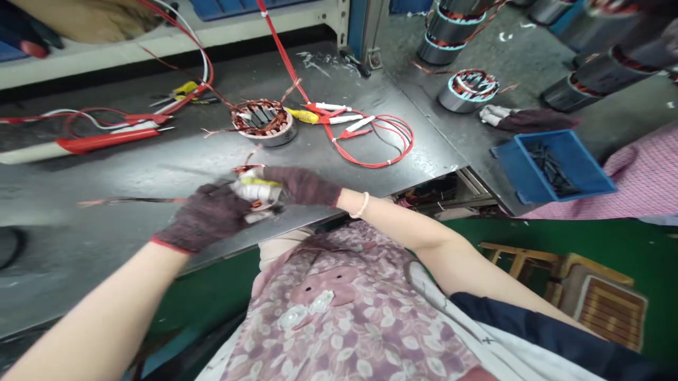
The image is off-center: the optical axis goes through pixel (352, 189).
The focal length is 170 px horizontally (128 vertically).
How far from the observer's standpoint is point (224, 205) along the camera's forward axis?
0.811 feet

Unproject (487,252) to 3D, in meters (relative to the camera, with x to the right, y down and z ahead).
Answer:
(0.829, 0.513, 1.018)

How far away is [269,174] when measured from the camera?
232mm

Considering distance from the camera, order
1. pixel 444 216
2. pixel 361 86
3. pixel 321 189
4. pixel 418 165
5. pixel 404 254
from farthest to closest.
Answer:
pixel 444 216 > pixel 361 86 > pixel 418 165 > pixel 404 254 > pixel 321 189

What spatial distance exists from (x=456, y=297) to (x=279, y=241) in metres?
0.428

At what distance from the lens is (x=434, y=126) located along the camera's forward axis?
429 millimetres

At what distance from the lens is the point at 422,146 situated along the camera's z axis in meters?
0.410

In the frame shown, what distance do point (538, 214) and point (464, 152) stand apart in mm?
448

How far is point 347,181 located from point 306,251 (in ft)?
0.813

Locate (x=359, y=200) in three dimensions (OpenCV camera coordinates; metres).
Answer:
(0.013, 0.025, 0.273)

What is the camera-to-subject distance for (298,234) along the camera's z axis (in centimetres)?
49.3

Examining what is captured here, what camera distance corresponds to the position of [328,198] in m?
0.254

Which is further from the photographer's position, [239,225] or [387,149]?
[387,149]

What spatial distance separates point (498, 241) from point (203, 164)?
1.630 meters

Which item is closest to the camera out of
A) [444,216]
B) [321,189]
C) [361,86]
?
[321,189]

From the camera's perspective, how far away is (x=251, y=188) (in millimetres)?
216

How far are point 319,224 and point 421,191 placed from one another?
24.39 inches

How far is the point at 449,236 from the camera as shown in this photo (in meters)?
0.251

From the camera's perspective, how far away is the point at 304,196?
23.7cm

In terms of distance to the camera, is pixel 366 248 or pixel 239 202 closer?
pixel 239 202

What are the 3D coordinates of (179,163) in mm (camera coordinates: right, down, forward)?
(-382, -75, 368)

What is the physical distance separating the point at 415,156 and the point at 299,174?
28.6 cm
